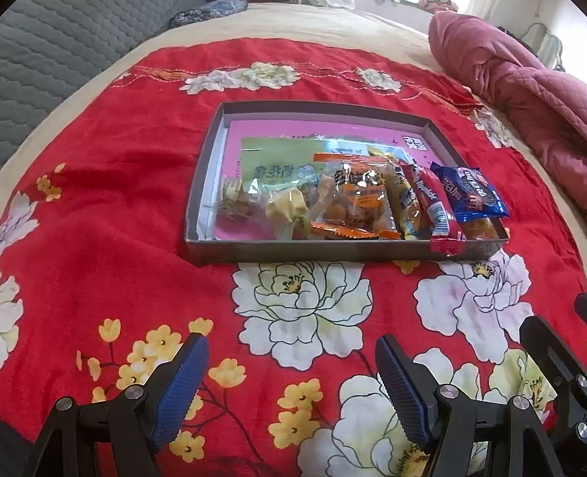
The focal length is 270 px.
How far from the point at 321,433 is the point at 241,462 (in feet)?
0.172

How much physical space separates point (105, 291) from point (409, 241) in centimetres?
23.9

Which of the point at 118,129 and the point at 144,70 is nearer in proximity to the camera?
the point at 118,129

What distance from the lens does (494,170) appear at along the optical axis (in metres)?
0.337

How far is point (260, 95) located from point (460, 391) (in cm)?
42.5

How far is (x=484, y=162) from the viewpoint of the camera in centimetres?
34.6

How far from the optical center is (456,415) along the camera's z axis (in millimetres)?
55

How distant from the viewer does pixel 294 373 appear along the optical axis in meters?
0.159

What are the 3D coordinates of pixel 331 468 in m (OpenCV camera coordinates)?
(0.024, 0.139, 0.118)

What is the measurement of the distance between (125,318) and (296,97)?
367 mm

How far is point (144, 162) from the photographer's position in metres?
0.253

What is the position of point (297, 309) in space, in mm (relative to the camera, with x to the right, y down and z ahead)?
(3, 51, 188)

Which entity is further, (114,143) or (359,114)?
(359,114)

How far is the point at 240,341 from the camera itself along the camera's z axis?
16.9 centimetres

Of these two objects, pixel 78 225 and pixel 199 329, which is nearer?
pixel 199 329

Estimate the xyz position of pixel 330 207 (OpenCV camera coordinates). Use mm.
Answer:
(27, -23, 197)

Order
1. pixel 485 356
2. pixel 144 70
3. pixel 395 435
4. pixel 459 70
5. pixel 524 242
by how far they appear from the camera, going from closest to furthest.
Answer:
1. pixel 395 435
2. pixel 485 356
3. pixel 524 242
4. pixel 144 70
5. pixel 459 70

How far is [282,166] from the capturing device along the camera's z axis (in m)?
0.195

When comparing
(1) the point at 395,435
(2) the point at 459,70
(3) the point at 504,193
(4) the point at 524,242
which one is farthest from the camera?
(2) the point at 459,70

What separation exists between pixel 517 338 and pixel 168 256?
1.039 ft

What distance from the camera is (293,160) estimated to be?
195 mm

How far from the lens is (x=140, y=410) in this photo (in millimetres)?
60

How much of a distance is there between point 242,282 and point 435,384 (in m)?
0.149
